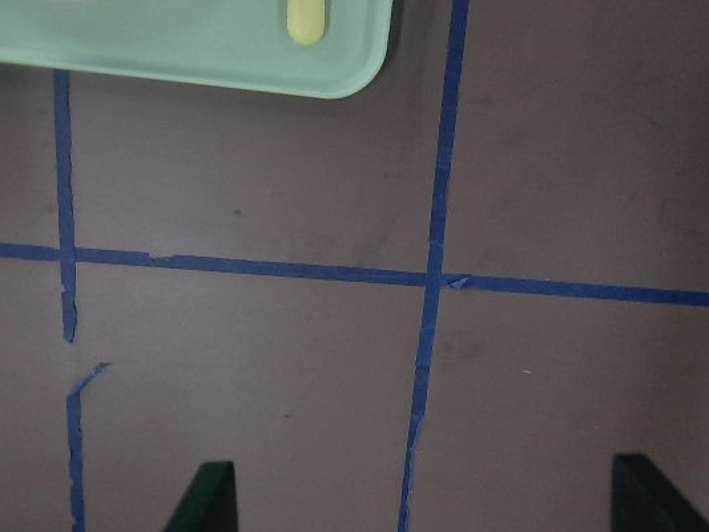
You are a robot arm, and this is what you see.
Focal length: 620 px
Comparing how far pixel (x=177, y=389) and pixel (x=407, y=41) are from the camera, the nearer is pixel (x=407, y=41).
Comparing how far pixel (x=180, y=25) and pixel (x=455, y=418) are from the camera, the nearer is pixel (x=180, y=25).
From the viewpoint of this photo, pixel (x=377, y=112) is 38.1 cm away.
The image puts pixel (x=616, y=395) at a depth of 43.0 cm.
In camera coordinates, pixel (x=299, y=89) has a depth of 36.8 cm.
Pixel (x=455, y=418) and pixel (x=616, y=395) are 11.4 cm apart.
